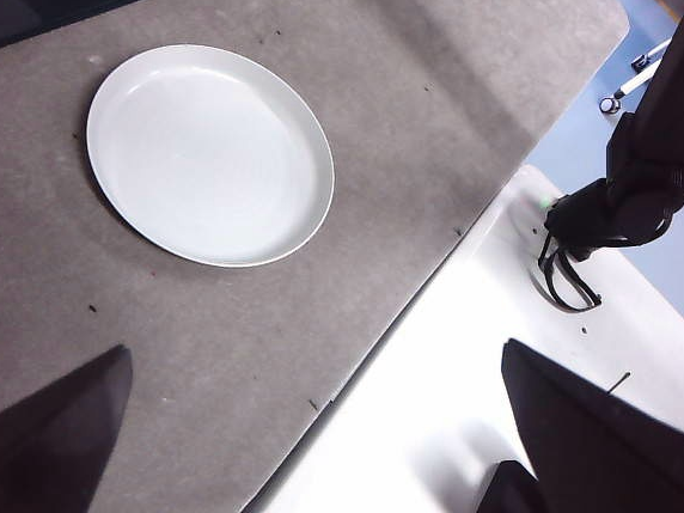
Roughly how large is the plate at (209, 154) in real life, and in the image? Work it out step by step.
Physical size ≈ 18.8 cm
Edges: (103, 84), (318, 228)
Apparent size = √((318 − 103)² + (228 − 84)²) = 259 px
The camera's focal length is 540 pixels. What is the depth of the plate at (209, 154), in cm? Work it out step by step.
Depth = focal length × physical size ÷ apparent size = 540 × 18.8 ÷ 259 = 39.2 cm
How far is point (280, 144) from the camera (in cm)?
45.3
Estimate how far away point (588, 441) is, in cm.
8.8
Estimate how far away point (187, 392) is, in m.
0.35
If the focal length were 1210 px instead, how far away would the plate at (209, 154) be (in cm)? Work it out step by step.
Depth = focal length × physical size ÷ apparent size = 1210 × 18.8 ÷ 259 = 87.8 cm
